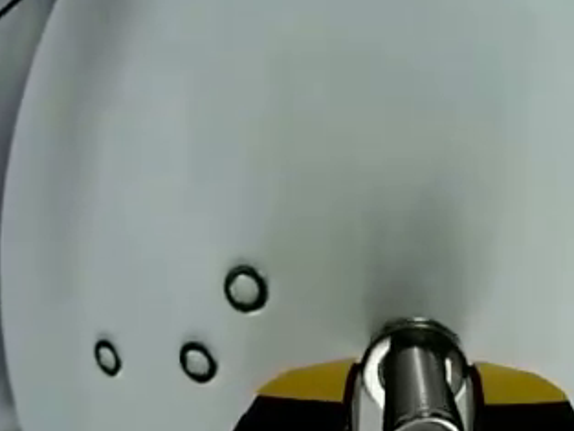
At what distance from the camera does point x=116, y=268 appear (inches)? Around 6.7 inches.
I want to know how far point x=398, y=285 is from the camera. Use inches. Around 5.4 inches.
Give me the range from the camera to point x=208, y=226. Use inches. Around 6.2 inches.
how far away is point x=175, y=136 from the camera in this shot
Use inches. Around 6.4 inches.
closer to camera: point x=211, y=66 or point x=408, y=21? Point x=408, y=21.
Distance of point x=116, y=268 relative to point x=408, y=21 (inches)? Around 6.6 inches.
